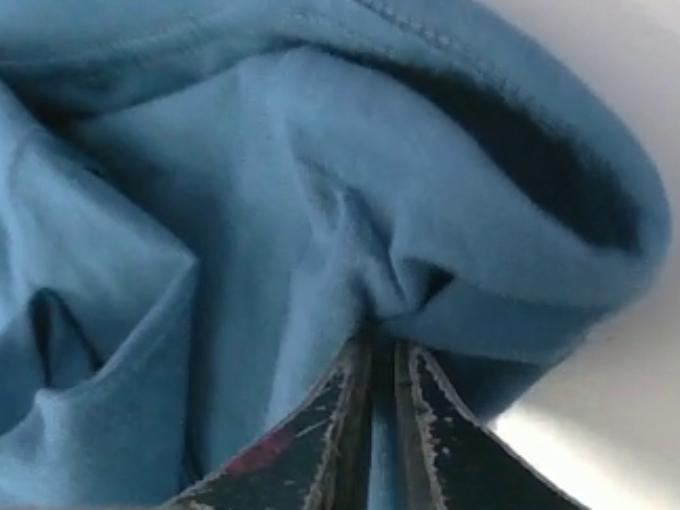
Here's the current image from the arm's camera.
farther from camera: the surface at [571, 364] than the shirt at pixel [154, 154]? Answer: No
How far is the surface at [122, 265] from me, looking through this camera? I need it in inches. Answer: 7.5 inches
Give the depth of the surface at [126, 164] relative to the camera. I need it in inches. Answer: 7.5 inches
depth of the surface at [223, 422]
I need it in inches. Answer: 7.5 inches
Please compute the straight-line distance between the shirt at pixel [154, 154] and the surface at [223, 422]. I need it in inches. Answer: 2.5 inches
